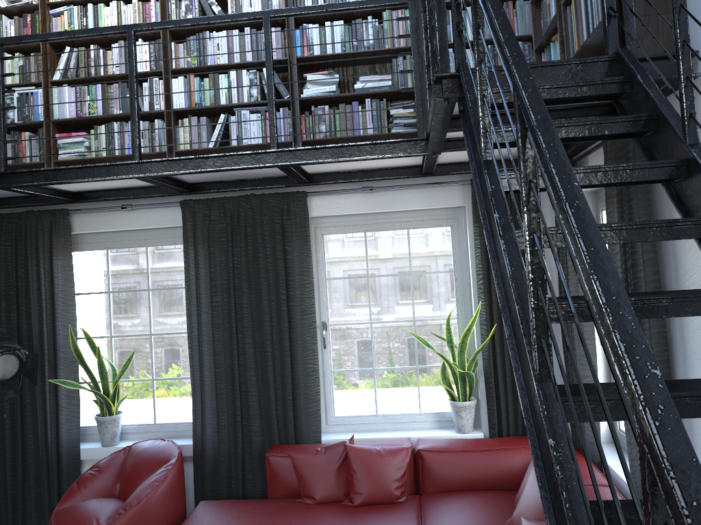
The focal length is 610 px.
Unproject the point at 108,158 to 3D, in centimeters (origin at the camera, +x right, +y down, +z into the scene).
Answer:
(-173, -57, 433)

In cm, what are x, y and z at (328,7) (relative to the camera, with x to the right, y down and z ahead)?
(-13, -134, 352)

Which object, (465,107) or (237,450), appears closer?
(465,107)

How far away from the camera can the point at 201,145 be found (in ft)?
13.9

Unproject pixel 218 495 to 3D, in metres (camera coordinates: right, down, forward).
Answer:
(-0.94, 1.84, 4.32)

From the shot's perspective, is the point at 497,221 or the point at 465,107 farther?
the point at 465,107

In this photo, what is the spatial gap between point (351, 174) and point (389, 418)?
1.80 meters

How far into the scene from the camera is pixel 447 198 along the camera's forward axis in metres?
4.34

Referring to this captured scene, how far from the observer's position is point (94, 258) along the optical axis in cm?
472

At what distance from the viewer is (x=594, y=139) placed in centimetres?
202

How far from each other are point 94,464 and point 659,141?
4008 mm

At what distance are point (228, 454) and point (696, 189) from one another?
11.9ft

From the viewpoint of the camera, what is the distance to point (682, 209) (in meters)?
1.76

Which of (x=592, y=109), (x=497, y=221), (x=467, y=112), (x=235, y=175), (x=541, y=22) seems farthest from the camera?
(x=235, y=175)

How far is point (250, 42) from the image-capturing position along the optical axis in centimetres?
424

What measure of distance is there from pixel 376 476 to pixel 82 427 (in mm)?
2421

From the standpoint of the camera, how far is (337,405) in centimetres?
449

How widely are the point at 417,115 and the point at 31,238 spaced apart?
304 cm

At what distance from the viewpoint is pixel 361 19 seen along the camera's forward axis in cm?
418

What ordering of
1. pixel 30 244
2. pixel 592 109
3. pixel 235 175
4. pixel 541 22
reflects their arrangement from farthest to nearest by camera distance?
1. pixel 30 244
2. pixel 235 175
3. pixel 541 22
4. pixel 592 109

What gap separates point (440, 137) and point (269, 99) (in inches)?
43.5

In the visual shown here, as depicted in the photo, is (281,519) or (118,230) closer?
(281,519)

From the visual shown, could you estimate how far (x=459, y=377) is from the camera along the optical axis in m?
4.22
